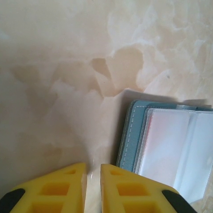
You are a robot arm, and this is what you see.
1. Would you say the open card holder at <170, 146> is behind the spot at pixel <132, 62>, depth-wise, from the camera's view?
yes
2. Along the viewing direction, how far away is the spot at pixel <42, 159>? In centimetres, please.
about 7.5 centimetres
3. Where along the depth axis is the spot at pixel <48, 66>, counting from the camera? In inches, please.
about 2.7 inches
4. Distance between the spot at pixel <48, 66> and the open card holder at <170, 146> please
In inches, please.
about 4.2 inches
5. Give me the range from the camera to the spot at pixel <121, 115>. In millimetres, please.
about 105 millimetres
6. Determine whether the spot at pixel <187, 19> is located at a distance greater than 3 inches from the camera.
yes
